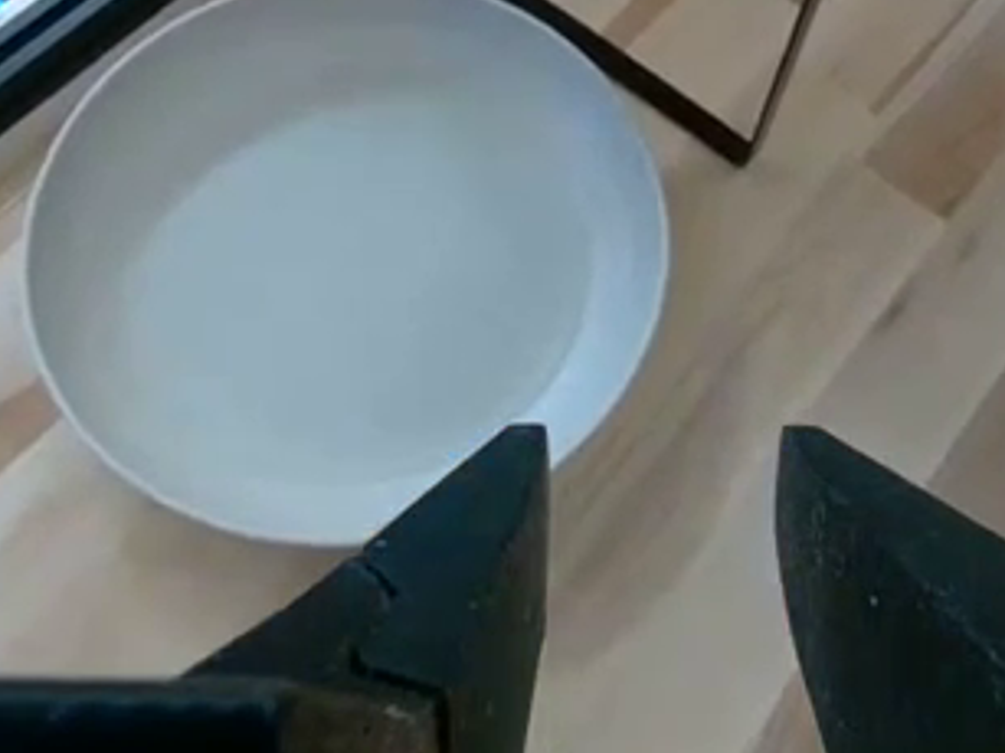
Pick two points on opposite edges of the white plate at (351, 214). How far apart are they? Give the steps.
Real size ≈ 19.8 cm
Edge pixels: (42, 374), (632, 128)
Size in the image = √((632 - 42)² + (374 - 128)²) = 639 px
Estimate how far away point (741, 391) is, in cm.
35.3
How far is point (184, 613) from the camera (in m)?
0.311
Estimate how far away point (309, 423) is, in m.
0.336
